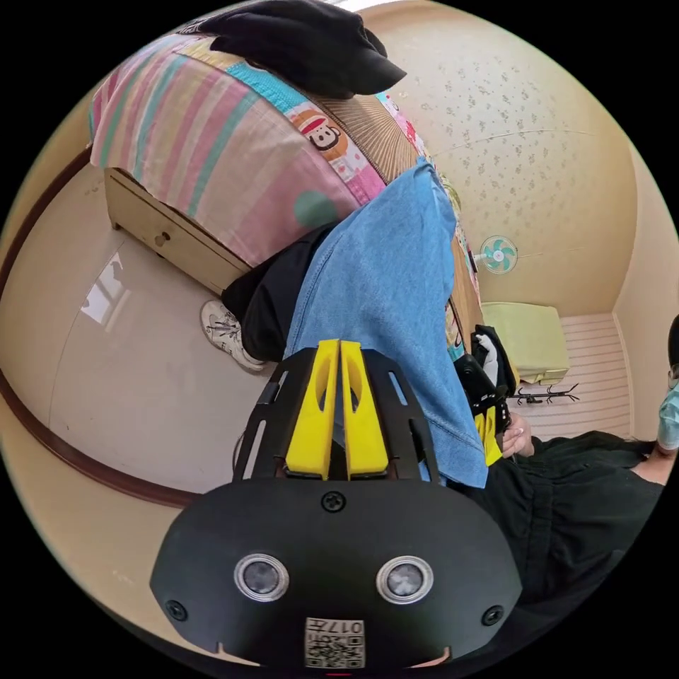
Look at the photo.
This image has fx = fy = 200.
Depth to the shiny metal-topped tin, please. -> I'd need a view that shows the shiny metal-topped tin, and this one doesn't.
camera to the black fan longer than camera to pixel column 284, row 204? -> This image doesn't seem to have a black fan in it.
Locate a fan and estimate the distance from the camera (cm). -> column 498, row 254, 141.3 centimeters
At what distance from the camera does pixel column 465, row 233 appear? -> about 161.2 centimeters
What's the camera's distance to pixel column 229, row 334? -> about 57.4 centimeters
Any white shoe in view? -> yes
